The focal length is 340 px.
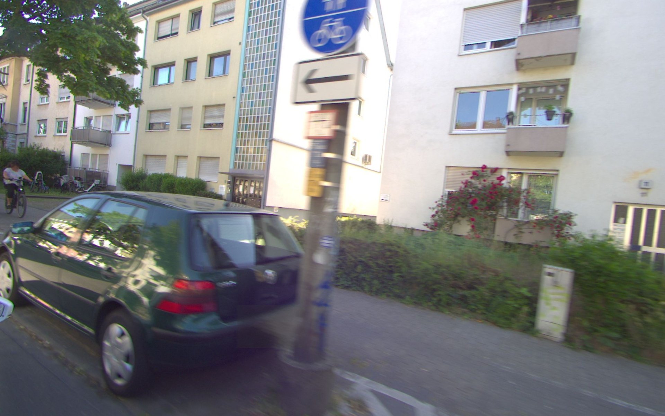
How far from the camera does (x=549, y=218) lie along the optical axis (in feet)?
32.7

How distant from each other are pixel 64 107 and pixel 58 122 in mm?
1468

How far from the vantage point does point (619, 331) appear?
4489 millimetres

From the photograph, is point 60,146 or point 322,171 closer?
point 322,171

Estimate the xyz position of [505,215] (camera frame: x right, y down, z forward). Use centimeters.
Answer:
(524, -6, 1045)

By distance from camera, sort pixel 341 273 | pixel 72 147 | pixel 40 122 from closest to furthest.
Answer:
1. pixel 341 273
2. pixel 72 147
3. pixel 40 122

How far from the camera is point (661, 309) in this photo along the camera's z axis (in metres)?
4.51

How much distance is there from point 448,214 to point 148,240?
1017cm

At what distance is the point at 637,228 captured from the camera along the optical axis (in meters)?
10.0

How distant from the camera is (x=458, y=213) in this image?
1137 centimetres

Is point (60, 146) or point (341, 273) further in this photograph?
point (60, 146)

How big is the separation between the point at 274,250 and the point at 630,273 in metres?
4.44

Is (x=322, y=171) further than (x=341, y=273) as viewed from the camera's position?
No

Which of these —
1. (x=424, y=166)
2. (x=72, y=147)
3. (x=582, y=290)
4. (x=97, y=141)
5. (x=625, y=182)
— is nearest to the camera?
(x=582, y=290)

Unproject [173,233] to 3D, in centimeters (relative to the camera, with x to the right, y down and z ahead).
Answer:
(-116, 11, 246)

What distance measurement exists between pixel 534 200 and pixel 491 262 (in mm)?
4570

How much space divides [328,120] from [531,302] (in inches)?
173

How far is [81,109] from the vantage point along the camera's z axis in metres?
27.1

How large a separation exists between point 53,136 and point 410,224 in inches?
1280

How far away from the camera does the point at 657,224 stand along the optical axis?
9.77 meters

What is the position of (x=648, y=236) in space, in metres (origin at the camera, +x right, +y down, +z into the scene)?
(9.07, 0.54, 9.86)

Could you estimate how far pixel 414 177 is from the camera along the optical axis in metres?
13.3

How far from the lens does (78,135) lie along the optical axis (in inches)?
955
